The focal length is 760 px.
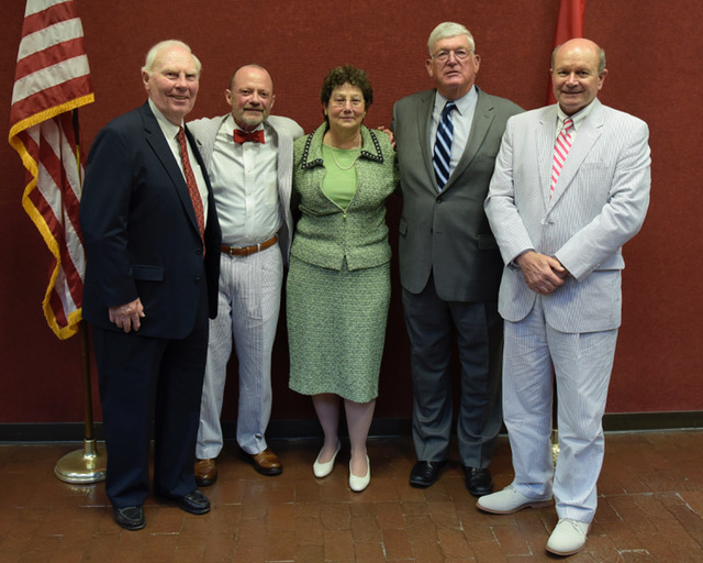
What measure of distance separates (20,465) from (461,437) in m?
2.22

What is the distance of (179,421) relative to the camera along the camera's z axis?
3355 millimetres

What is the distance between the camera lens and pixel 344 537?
3.20 m

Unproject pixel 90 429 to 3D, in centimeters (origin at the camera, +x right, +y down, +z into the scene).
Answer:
(-130, 73, 376)

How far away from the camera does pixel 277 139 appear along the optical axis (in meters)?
3.49

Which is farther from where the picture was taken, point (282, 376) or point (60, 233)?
point (282, 376)

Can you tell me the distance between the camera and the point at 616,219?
2.89 meters

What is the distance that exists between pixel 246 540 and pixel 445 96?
210 cm

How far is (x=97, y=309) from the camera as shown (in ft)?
9.97

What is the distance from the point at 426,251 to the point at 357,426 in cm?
95

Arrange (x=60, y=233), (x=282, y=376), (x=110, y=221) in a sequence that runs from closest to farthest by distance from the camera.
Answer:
1. (x=110, y=221)
2. (x=60, y=233)
3. (x=282, y=376)

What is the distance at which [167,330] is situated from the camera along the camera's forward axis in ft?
10.1

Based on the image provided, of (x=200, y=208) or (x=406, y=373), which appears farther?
(x=406, y=373)

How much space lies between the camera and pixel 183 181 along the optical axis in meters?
3.04

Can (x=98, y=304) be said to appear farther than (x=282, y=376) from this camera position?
No

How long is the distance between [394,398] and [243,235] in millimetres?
1340

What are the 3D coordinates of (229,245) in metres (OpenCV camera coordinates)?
(-0.56, -0.16, 3.47)

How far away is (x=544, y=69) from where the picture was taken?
3.80m

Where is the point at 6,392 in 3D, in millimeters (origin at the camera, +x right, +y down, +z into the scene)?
(-1841, 588, 4035)

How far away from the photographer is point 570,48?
293 cm

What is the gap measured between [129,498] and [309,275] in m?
1.26

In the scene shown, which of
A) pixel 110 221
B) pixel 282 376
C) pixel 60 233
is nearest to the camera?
pixel 110 221

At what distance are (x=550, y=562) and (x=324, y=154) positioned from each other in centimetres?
198
